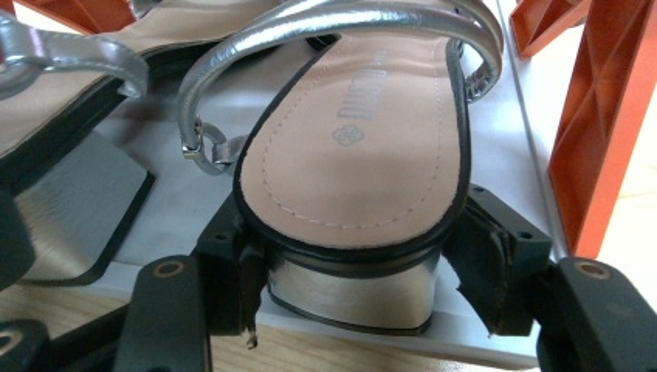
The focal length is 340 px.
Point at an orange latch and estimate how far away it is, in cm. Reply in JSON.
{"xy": [614, 73], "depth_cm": 9.5}
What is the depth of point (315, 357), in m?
0.11
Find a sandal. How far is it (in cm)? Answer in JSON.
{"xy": [352, 169], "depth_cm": 7.3}
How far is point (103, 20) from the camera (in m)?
0.20
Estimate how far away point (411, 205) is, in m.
0.07
